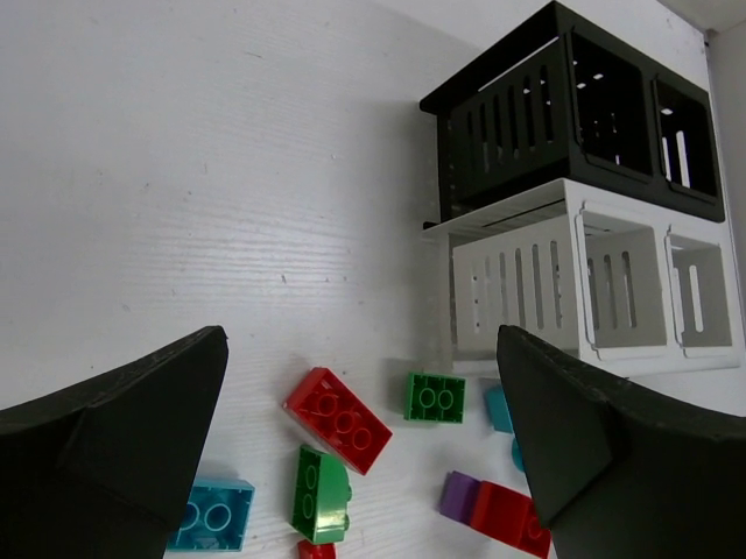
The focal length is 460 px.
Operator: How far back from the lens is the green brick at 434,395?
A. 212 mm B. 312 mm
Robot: B
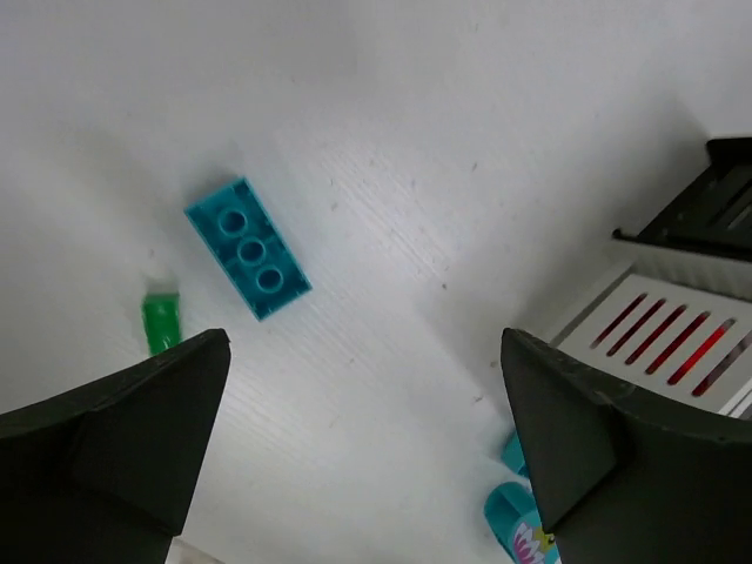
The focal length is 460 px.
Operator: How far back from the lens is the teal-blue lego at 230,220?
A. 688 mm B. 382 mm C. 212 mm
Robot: C
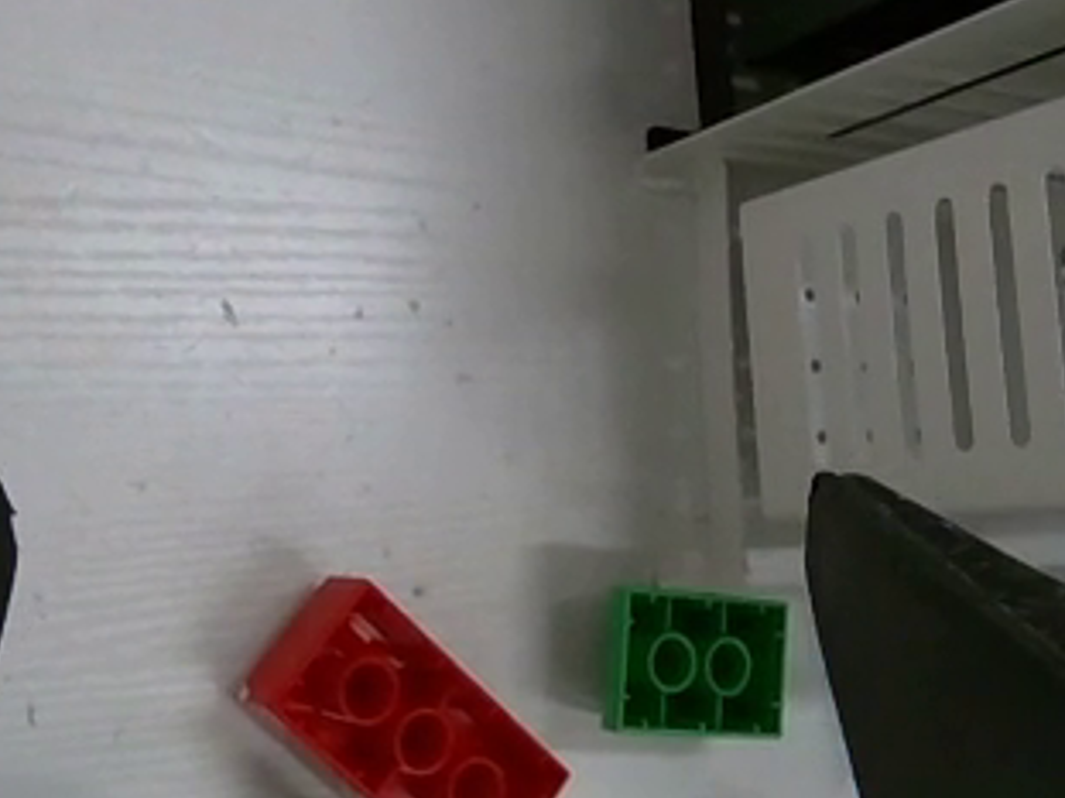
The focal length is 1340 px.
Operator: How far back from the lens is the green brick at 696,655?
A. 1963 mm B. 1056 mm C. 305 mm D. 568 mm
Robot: C
